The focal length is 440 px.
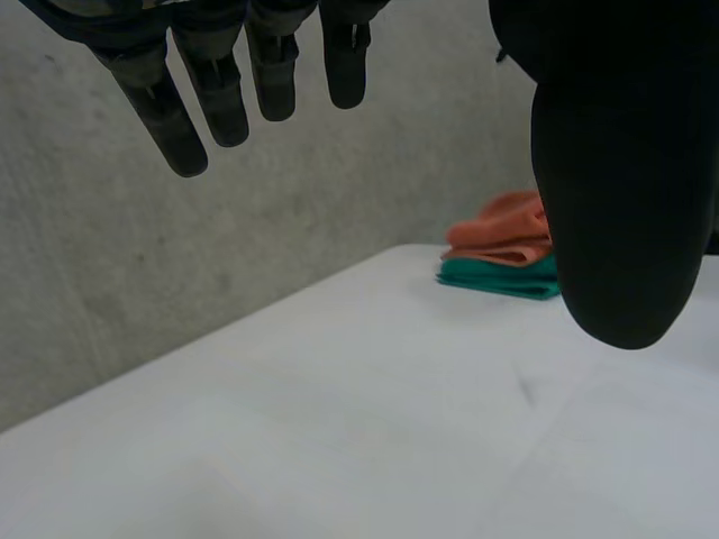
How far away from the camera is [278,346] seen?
0.62m

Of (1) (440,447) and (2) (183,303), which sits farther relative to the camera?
(2) (183,303)

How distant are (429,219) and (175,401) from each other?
2.518ft

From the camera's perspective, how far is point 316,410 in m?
0.45

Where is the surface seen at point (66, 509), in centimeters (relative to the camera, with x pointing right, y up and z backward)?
(-25.6, -20.6, -38.1)

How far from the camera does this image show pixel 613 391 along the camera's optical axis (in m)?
0.39

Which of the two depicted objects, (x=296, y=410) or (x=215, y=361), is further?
(x=215, y=361)

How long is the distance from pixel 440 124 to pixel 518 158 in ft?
1.40

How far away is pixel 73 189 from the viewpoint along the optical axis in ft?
1.89

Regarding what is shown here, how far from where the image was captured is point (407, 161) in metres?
1.03

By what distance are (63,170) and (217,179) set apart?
0.699 ft

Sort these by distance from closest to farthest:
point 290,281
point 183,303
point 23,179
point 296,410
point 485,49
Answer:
point 296,410 → point 23,179 → point 183,303 → point 290,281 → point 485,49

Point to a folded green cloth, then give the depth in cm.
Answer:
[500, 275], 63.6 cm

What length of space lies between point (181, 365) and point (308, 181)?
1.330ft

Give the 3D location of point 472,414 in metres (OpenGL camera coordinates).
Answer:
(0.100, -0.126, -0.392)

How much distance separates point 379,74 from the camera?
3.107 ft

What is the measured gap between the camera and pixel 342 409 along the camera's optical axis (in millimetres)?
438

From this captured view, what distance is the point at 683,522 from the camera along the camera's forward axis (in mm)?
262

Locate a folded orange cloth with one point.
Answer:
(504,228)
